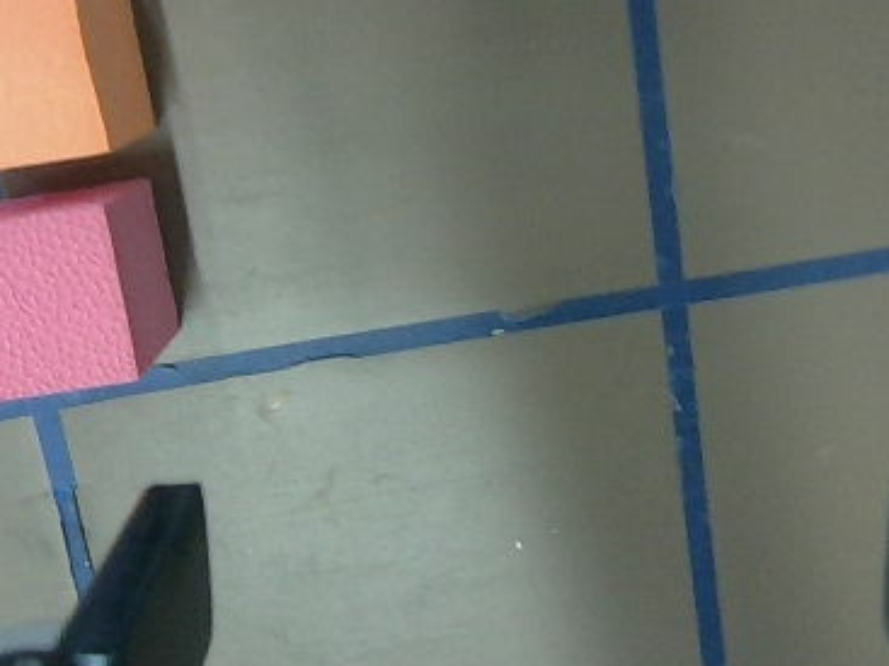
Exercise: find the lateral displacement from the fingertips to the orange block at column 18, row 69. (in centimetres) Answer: 15 centimetres to the left.
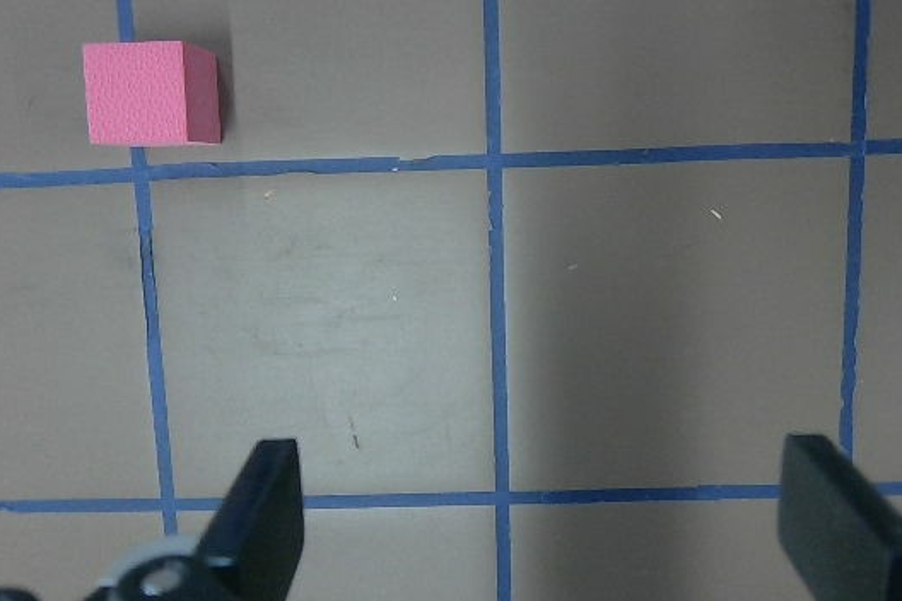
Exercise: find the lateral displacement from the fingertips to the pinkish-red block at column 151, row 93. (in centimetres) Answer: 21 centimetres to the left.
